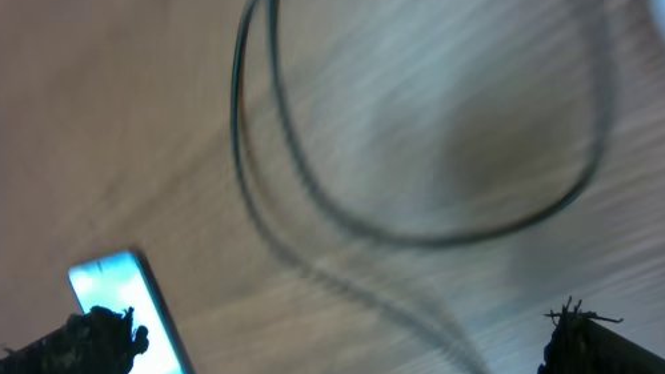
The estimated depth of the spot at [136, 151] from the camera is 32 centimeters.
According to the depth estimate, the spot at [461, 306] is 28 centimeters from the camera.
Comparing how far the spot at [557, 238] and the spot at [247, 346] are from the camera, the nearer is the spot at [557, 238].
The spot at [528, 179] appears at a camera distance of 25 centimeters.
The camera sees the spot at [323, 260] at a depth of 30 centimeters.
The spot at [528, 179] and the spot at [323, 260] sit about 14 centimeters from each other.
